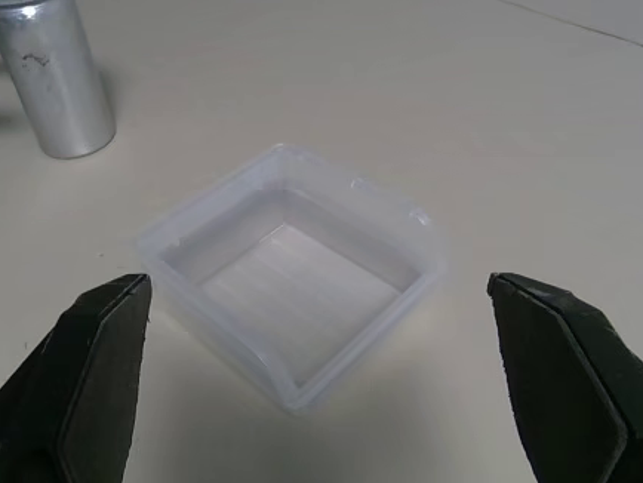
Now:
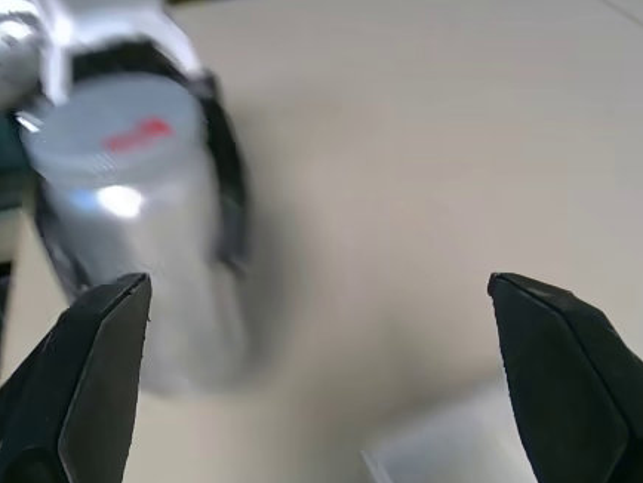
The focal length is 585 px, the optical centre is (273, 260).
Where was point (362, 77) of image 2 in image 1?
[109, 23]
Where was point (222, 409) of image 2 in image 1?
[23, 283]
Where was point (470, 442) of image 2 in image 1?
[250, 236]
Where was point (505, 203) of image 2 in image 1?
[251, 82]
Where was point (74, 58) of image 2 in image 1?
out of view
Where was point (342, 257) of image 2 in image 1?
[116, 148]
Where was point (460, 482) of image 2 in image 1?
[247, 264]
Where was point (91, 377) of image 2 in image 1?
on the gripper
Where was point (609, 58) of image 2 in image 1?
out of view
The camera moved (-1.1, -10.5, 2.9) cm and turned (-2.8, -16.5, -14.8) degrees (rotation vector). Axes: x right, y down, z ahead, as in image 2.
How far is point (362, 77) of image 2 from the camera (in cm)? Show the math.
Same point in image 1: (109, 23)
Lens distortion: small
With the camera's turn undone = (109, 23) rotated by (2.8, 16.5, 14.8) degrees = (347, -18)
Parallax in y = -18 - 77 = -95 px
Pixels from centre = -18 - 260 = -278 px
Depth = (focal length * move down - pixels from centre * move ahead) / parallax = (585 * (-10.5) - (-278) * 2.9) / (-95) = (-6142.5 - (-806.2)) / (-95) = -5336.3 / (-95) = 56.2 cm
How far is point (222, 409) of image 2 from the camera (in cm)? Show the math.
Same point in image 1: (23, 283)
Lens distortion: small
With the camera's turn undone = (23, 283) rotated by (2.8, 16.5, 14.8) degrees = (209, 215)
Parallax in y = 215 - 409 = -194 px
Pixels from centre = 215 - 260 = -45 px
Depth = (focal length * move down - pixels from centre * move ahead) / parallax = (585 * (-10.5) - (-45) * 2.9) / (-194) = (-6142.5 - (-130.5)) / (-194) = -6012 / (-194) = 31.0 cm
